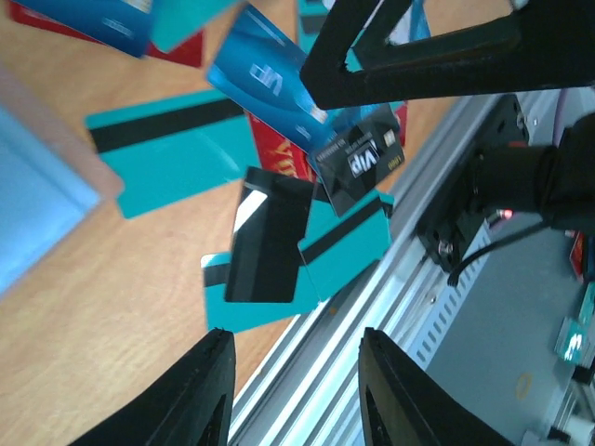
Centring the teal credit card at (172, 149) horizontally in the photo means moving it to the right.
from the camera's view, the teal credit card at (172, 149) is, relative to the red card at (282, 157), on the left.
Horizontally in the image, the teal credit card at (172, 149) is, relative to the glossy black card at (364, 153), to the left.
